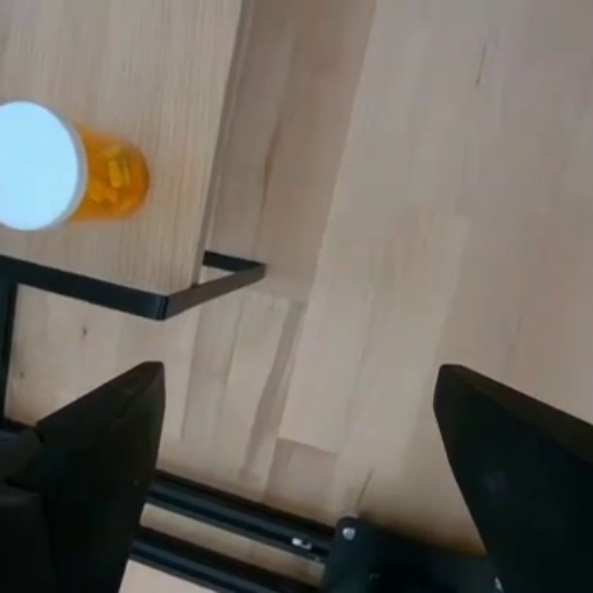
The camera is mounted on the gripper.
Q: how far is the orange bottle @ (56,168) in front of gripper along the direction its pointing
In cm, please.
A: 9.9 cm.
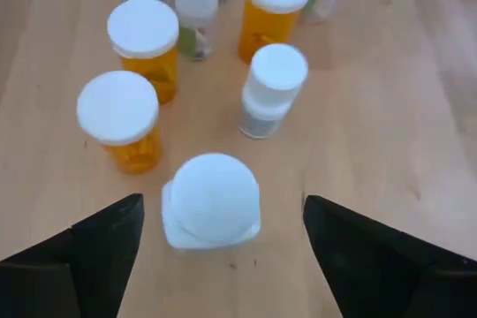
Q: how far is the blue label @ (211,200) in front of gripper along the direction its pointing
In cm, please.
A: 2.4 cm.
